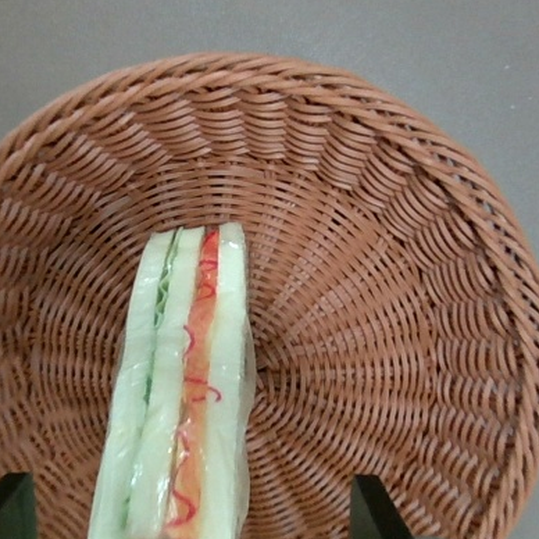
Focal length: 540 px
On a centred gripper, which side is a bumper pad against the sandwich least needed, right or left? right
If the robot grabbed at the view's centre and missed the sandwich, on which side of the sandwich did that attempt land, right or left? right
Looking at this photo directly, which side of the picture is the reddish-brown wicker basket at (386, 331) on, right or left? right
